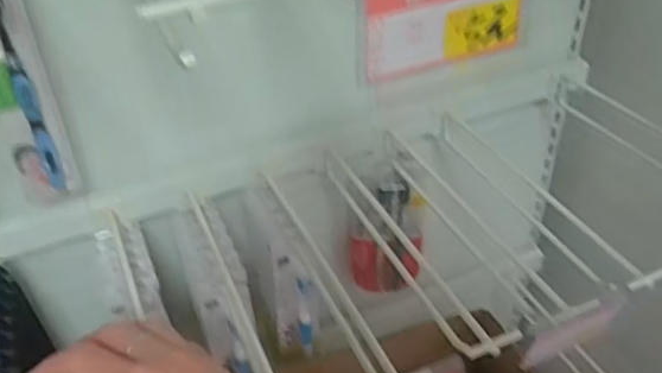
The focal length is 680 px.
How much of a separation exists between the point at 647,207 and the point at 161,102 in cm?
56.6

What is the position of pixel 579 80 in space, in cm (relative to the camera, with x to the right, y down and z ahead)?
(26.8, -11.5, 72.6)

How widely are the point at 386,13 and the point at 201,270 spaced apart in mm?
377

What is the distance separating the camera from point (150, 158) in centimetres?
60.6

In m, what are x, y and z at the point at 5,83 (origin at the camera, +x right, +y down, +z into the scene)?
(-0.227, -0.072, 0.481)

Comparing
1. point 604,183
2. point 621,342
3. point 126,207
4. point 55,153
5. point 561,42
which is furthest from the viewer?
point 621,342

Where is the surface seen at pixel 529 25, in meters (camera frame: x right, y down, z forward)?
(0.222, -0.180, 0.754)

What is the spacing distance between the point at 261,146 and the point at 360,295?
0.255 m

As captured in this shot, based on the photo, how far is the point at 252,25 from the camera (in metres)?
0.593

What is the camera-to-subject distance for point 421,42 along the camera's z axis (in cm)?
26.3

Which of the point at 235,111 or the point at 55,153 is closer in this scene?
the point at 55,153

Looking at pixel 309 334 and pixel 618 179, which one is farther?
pixel 618 179

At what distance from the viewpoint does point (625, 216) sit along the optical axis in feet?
2.732

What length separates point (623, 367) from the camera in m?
0.963

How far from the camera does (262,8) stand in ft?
1.930

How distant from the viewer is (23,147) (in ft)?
1.708

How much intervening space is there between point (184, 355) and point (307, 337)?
1.079 feet

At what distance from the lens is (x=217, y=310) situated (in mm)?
564

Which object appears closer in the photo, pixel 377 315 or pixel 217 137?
pixel 217 137

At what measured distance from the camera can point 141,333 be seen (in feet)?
1.187

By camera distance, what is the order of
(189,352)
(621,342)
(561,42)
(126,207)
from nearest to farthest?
(189,352) < (126,207) < (561,42) < (621,342)

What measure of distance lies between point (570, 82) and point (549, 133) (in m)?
0.127

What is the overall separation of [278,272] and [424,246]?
23.7 cm
